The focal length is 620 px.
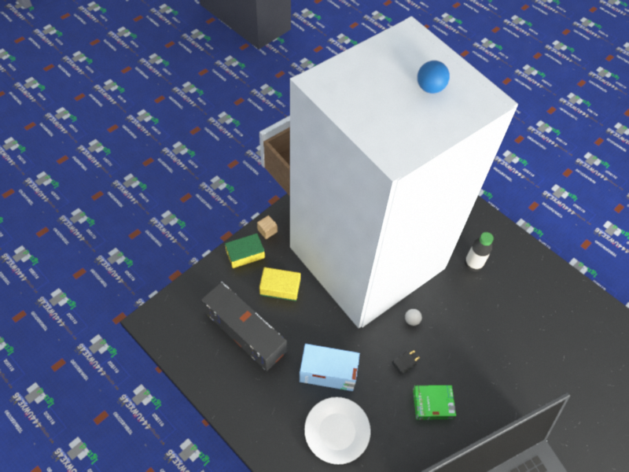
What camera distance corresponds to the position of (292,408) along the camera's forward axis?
1.41 m

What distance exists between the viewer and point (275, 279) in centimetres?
153.2

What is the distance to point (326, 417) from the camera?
54.96 inches

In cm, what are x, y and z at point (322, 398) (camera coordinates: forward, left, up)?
(142.2, -1.9, -37.0)

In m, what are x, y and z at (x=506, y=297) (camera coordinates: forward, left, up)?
(1.572, -0.485, -0.156)

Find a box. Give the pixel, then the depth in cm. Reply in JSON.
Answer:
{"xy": [244, 326], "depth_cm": 143.0}

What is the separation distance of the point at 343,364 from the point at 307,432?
0.541ft

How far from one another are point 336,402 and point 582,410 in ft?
1.85

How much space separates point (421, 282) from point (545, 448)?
18.31 inches

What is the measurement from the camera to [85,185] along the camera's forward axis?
2.54 meters

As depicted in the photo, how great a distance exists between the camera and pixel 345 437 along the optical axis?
1.37m

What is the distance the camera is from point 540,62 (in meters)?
3.00

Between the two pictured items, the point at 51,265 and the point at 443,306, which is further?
the point at 51,265

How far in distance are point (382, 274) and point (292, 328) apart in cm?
31.1

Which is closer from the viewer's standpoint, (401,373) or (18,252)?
(401,373)

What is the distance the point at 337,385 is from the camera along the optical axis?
141.9cm

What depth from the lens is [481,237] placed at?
4.953 ft
